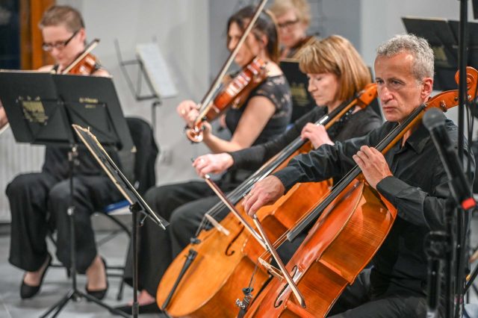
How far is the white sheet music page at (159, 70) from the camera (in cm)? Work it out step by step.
Edge pixels: (145, 43), (168, 98)
Real size across the view ≈ 37.5 cm
Size in pixels = √((168 - 145)² + (98 - 43)²) = 60 px
Focal length ≈ 1410 px
Distance from the camera = focal length · real size / size in pixels = 1410 · 37.5 / 60 = 881.2 cm
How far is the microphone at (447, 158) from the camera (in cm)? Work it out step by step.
Edge pixels: (429, 108), (469, 209)
Real size across the view ≈ 20.7 cm
Size in pixels = √((469 - 429)² + (209 - 108)²) = 109 px
Distance from the camera = focal length · real size / size in pixels = 1410 · 20.7 / 109 = 267.8 cm
